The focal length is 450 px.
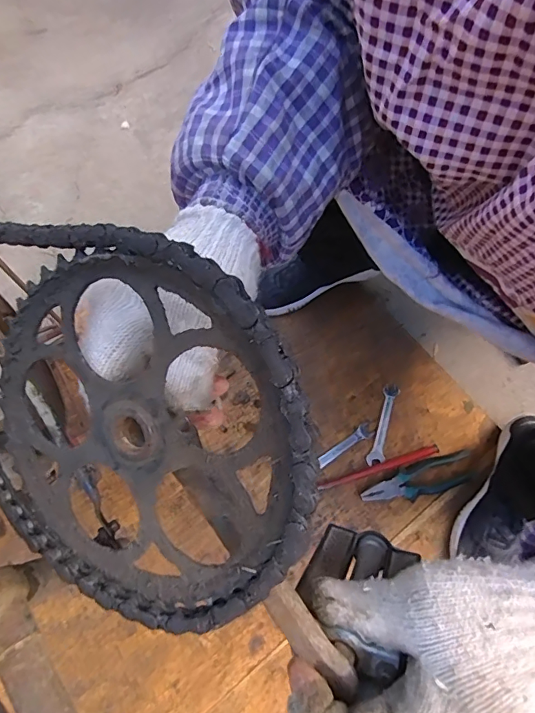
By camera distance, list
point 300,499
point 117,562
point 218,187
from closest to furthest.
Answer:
point 300,499 < point 117,562 < point 218,187

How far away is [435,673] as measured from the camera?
19.5 centimetres

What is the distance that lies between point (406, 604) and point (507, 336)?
25.9cm

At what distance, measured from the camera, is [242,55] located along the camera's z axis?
26.6 cm

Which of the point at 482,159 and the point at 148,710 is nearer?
the point at 482,159

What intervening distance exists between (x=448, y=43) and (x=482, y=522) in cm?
67.7

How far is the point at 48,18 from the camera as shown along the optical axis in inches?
43.17

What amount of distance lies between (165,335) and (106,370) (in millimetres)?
49

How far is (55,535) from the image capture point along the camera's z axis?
0.809 feet

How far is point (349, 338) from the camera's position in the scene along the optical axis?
32.20 inches

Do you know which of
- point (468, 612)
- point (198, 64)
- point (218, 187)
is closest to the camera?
point (468, 612)

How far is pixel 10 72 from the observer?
1.054 metres

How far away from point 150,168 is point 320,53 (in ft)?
2.520

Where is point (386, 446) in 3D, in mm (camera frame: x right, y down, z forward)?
(201, 153, 762)

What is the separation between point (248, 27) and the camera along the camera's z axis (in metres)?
0.274

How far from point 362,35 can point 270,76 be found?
64 millimetres

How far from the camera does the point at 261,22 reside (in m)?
0.272

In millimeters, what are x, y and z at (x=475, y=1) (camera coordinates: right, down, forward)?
(80, -136, 172)

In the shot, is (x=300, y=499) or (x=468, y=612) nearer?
(x=300, y=499)

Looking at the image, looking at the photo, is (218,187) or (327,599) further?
(218,187)

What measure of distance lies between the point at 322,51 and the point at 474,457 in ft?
2.207

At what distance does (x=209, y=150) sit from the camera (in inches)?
9.98

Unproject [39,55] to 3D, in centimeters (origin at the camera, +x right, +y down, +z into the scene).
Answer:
(-54.3, -71.9, 107.2)
